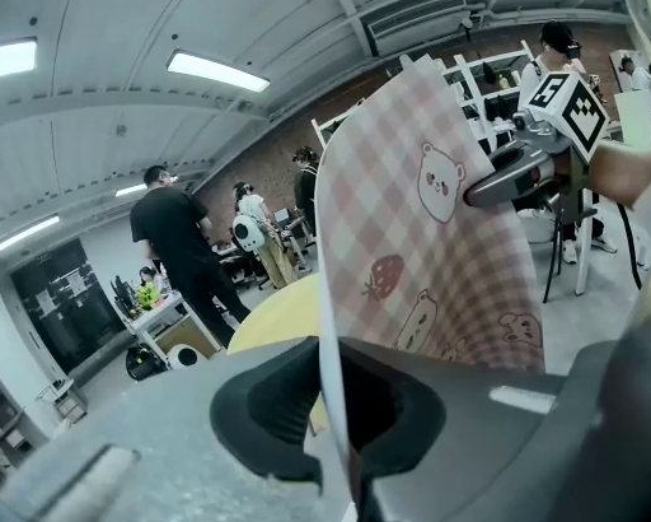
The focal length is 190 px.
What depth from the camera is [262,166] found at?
10.667 ft

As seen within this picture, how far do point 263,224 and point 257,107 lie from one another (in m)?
2.104

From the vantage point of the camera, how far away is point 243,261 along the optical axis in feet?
10.796

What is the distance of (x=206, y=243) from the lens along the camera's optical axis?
47.76 inches

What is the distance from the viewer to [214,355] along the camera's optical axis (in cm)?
175.3

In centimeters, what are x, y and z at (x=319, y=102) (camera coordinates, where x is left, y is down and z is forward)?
(5.7, -241.8, 238.1)

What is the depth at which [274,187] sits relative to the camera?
338.3 cm

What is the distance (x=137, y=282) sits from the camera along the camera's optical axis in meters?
3.196

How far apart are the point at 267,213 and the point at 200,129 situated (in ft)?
6.447

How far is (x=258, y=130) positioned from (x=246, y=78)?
5.628 feet

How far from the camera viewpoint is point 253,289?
3.155 m

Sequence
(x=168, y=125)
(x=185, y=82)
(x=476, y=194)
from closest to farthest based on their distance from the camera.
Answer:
(x=476, y=194), (x=185, y=82), (x=168, y=125)

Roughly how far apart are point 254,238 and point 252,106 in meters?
2.210

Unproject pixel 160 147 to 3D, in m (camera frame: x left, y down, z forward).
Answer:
(2.542, -1.720, 2.060)

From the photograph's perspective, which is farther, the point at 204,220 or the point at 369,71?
the point at 369,71

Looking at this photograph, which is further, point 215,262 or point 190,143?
point 190,143

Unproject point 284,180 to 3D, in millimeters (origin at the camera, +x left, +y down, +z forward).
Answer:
(744, -1465, 3240)

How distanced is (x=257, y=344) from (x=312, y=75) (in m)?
3.367

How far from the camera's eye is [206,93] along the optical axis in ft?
5.135

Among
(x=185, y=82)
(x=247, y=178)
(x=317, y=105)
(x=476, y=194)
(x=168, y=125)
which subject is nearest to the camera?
(x=476, y=194)

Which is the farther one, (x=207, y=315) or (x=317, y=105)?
(x=317, y=105)

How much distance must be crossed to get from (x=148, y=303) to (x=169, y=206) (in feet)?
3.999

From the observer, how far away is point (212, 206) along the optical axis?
4200 millimetres
